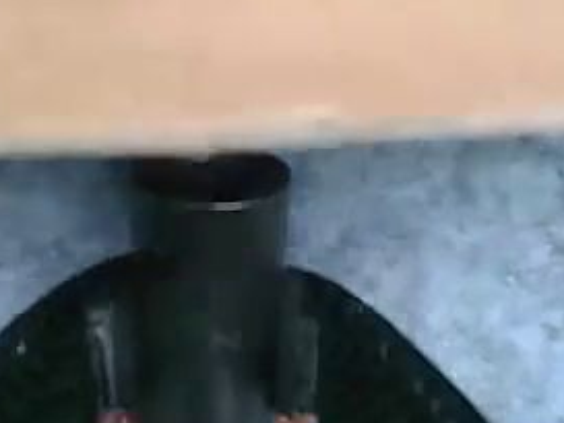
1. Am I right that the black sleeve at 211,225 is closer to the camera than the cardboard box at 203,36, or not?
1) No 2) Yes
1
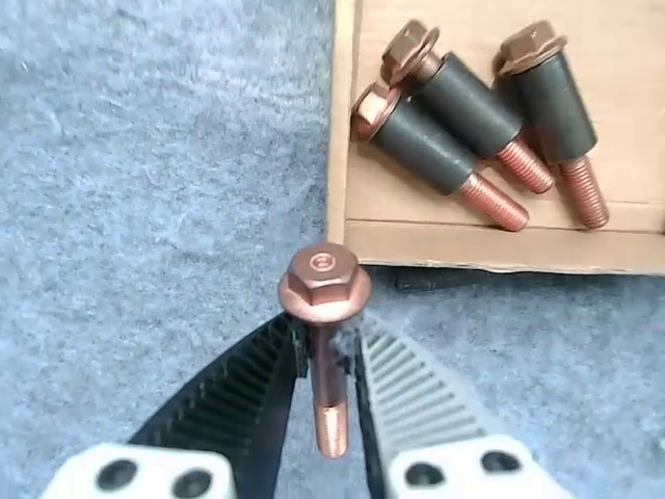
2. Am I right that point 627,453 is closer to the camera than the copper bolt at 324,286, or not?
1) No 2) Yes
1
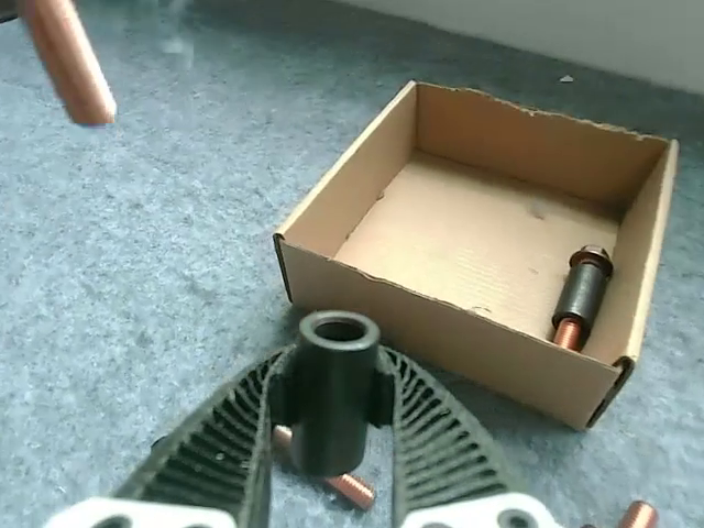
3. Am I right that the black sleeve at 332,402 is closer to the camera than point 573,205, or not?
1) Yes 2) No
1
